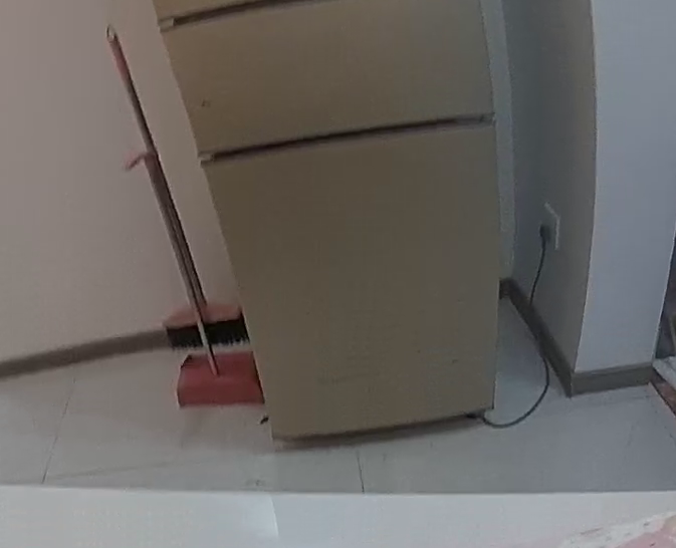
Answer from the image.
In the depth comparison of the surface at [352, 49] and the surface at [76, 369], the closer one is the surface at [352, 49].
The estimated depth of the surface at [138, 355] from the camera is 175 cm.
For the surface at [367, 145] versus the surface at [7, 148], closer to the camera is the surface at [367, 145].
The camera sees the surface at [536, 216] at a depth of 154 cm.
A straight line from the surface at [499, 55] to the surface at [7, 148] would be 126 cm long.
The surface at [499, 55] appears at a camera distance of 149 cm.
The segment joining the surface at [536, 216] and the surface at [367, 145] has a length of 68 cm.
